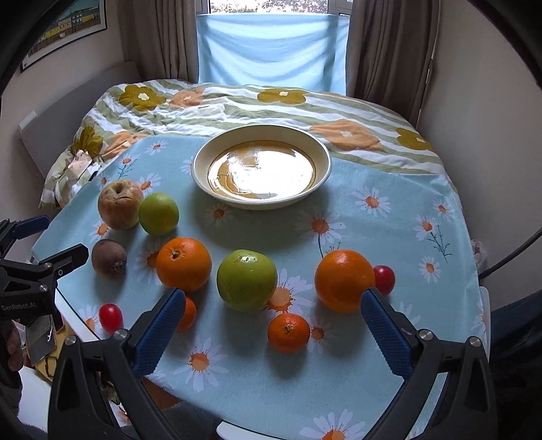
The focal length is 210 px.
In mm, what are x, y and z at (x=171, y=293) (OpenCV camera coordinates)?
(-53, 33, 99)

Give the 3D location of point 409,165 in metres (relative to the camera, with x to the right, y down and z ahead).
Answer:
(0.495, -0.237, 0.601)

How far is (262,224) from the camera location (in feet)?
0.82

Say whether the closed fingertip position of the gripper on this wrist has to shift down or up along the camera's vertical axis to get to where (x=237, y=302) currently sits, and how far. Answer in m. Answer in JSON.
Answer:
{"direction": "down", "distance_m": 0.022}

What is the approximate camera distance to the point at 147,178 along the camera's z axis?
1.021ft

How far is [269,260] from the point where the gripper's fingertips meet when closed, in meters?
0.05

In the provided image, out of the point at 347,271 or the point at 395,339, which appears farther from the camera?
the point at 347,271

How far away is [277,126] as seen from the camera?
1.090 feet

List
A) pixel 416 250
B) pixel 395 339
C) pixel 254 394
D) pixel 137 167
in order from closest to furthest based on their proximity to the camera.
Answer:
1. pixel 395 339
2. pixel 254 394
3. pixel 416 250
4. pixel 137 167

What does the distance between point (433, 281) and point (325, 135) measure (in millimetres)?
649

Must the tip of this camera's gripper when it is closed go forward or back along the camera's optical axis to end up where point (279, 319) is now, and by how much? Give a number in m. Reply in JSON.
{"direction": "forward", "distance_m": 0.035}

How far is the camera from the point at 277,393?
14.3cm

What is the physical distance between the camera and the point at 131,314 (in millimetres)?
180

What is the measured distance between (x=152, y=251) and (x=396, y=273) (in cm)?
29.7

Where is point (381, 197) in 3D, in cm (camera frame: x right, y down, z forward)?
(16.5, -5.1, 28.1)

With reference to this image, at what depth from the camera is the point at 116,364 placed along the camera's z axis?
4.5 cm

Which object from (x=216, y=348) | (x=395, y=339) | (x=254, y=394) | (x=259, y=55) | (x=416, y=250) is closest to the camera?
(x=395, y=339)

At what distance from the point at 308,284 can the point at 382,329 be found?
12.7 cm

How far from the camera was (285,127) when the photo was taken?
329 millimetres

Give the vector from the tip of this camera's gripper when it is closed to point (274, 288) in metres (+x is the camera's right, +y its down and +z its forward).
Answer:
(0.001, 0.012, 0.046)

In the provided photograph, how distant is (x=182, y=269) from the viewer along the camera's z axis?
0.567 feet

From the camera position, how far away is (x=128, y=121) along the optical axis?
31.56 inches

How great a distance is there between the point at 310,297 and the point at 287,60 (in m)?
1.57

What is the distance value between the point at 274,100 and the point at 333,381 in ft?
3.60

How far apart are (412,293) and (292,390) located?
0.550 ft

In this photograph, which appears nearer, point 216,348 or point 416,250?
point 216,348

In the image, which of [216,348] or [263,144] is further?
[263,144]
